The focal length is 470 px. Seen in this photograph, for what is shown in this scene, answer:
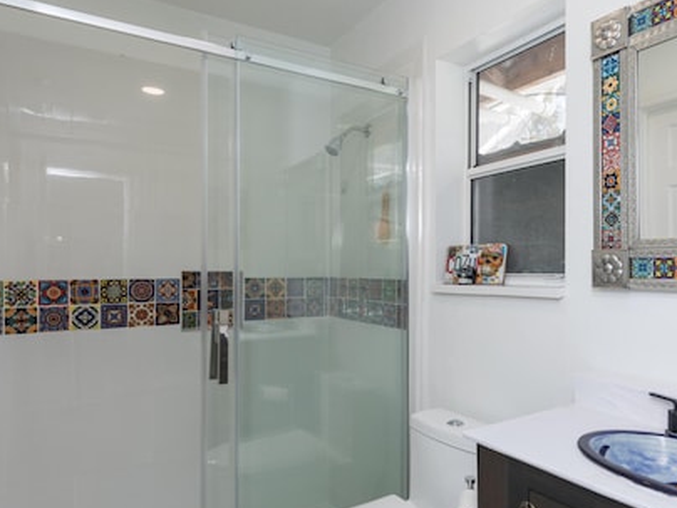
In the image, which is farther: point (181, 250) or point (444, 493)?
point (181, 250)

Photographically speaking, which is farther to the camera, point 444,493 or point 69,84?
point 69,84

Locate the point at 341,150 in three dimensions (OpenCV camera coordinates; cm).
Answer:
(2, -41, 191)

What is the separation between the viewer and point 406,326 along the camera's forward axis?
200 cm

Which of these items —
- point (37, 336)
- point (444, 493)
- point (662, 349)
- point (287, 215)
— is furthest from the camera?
point (37, 336)

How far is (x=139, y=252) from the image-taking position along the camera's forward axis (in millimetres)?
2263

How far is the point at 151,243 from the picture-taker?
2.29 m

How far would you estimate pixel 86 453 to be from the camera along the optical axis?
210 centimetres

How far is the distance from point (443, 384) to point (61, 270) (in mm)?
1699

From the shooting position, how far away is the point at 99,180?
7.20 feet

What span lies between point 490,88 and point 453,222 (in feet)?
1.83

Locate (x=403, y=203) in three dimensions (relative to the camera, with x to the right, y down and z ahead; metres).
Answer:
(0.28, -0.21, 2.02)

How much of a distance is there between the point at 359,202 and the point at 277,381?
0.78 meters

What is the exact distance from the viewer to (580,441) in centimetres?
99

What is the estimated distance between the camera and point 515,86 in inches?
71.0

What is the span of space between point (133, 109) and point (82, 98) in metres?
0.20

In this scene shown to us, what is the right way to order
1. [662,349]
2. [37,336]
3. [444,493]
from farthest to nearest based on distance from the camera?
1. [37,336]
2. [444,493]
3. [662,349]

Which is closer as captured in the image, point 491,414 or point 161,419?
point 491,414

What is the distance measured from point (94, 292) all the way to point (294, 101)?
1243 mm

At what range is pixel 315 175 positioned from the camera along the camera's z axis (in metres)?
1.84

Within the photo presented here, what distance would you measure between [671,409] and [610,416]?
156mm

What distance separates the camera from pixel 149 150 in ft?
7.51

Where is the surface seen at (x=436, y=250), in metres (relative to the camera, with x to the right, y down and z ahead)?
(0.40, -0.01, 1.90)
